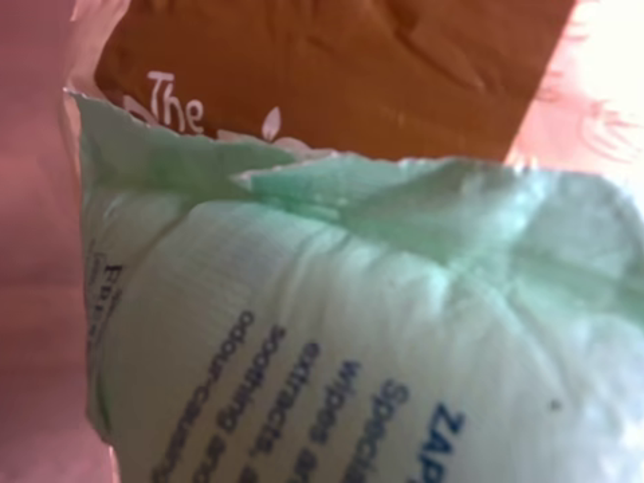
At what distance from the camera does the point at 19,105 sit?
15.26 inches

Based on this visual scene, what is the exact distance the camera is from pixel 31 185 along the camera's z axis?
0.387m

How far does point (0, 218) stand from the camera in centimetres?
37.4

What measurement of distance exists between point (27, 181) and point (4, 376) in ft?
0.580

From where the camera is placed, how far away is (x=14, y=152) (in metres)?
0.383

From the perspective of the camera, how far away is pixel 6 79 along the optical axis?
384 mm

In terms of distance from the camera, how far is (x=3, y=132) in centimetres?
38.0

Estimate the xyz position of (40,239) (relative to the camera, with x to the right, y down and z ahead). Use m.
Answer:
(-0.261, -0.002, 0.387)

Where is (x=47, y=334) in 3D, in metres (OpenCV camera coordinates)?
(-0.253, 0.086, 0.385)

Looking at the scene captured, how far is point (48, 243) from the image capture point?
1.280 ft

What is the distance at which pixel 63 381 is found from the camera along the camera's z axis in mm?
388

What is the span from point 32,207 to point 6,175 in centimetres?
3.6

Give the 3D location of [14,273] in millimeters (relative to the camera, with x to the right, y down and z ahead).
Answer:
(-279, 29, 376)

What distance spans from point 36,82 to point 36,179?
3.66 inches

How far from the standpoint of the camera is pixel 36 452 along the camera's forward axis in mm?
374
